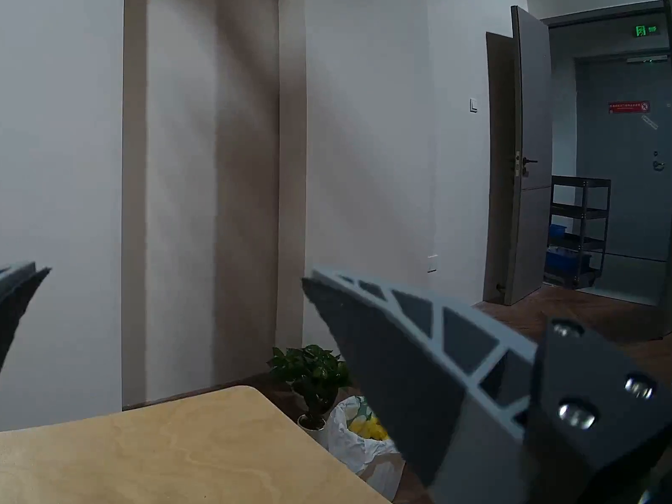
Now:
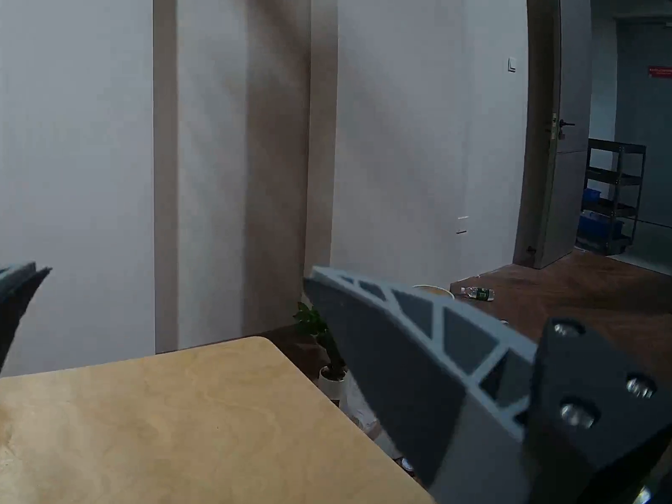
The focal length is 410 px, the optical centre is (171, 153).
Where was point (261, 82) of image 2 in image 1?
[231, 120]
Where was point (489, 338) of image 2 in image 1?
on the gripper
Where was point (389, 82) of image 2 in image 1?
[357, 122]
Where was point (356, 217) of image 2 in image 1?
[328, 257]
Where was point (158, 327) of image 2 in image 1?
[125, 380]
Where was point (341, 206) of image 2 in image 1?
[313, 246]
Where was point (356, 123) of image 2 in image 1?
[325, 162]
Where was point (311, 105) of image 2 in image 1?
[281, 144]
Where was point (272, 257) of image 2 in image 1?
[244, 300]
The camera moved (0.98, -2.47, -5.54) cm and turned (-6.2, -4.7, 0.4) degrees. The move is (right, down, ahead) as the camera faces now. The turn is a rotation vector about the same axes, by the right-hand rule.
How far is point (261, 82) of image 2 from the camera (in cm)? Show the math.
Match in image 1: (231, 120)
Lens distortion: small
With the camera's turn undone = (231, 120) rotated by (6.2, 4.7, -0.4) degrees = (267, 73)
Disparity in y = 73 - 82 = -9 px, too small to triangulate
Depth by eye ≈ 178.8 cm
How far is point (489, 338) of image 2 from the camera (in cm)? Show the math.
Match in image 1: it moves with the camera, so can't triangulate
Depth by eye ≈ 6.4 cm
